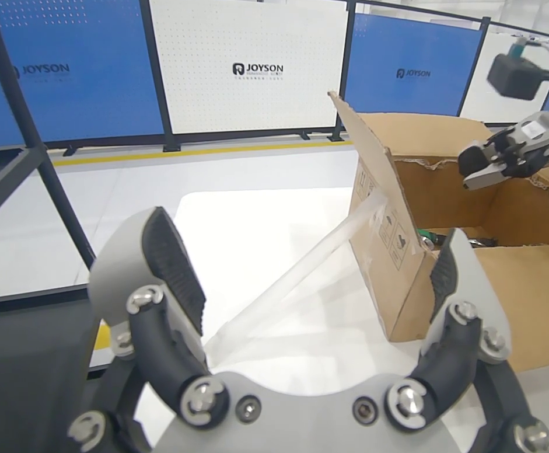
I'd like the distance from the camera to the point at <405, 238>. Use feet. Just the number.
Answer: 1.0
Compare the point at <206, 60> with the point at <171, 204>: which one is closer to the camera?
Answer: point at <171, 204>
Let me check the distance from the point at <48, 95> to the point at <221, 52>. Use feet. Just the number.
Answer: 4.1
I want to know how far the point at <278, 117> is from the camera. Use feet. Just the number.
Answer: 8.0
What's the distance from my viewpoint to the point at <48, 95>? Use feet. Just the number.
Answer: 6.5
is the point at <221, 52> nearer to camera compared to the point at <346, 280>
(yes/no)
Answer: no
